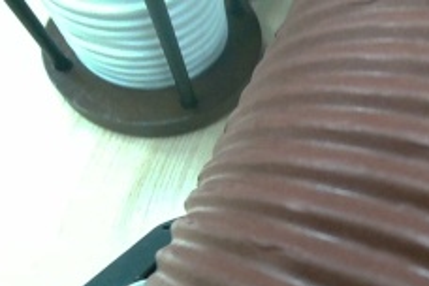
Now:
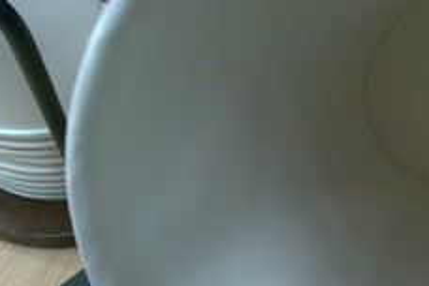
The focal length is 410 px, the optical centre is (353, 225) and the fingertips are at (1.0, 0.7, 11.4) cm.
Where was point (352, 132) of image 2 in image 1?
out of view
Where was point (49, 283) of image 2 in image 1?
[155, 170]
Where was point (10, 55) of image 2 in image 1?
out of view
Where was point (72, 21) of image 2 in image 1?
out of view
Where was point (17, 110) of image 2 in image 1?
out of view
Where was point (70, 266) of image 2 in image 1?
[171, 153]
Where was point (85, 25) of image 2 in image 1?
out of view
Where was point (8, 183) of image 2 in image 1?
[108, 71]
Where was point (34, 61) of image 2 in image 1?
out of view
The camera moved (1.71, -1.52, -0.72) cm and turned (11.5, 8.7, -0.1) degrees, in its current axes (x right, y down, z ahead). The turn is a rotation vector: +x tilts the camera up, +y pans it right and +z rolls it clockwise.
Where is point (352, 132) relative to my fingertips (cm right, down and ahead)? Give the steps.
Match in image 1: out of view, so can't triangulate
Depth by eye ≈ 10.7 cm
Right of the camera = (x − centre x) × depth ÷ focal length = (352 − 353) × 10.7 ÷ 410 = 0.0 cm
Down from the camera = (y − centre y) × depth ÷ focal length = (132 − 225) × 10.7 ÷ 410 = -2.4 cm
Offset = (right, down, depth) − fingertips = (0.0, -2.4, 10.7) − (1.0, 0.7, 11.4) = (-1.0, -3.1, -0.7) cm
Between the fingers? no
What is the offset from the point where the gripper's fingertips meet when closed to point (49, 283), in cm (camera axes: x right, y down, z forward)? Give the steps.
Match in image 1: (155, 170)
Lens distortion: small
Corrected for the turn = (155, 170) rotated by (-11.5, -8.7, 0.1) degrees = (73, 251)
Disparity in y = 251 − 283 = -32 px
Pixels from centre = 251 − 225 = 26 px
Depth = (focal length × move down − pixels from centre × move ahead) ÷ disparity = (410 × (-1.52) − 26 × (-0.72)) ÷ (-32) = (-623.2 − (-18.72)) ÷ (-32) = -604.48 ÷ (-32) = 18.9 cm
Right of the camera ≈ -14.2 cm
Down from the camera ≈ 2.7 cm
Offset = (right, down, depth) − fingertips = (-14.2, 2.7, 18.9) − (1.0, 0.7, 11.4) = (-15.2, 2.0, 7.5) cm
Between the fingers? no
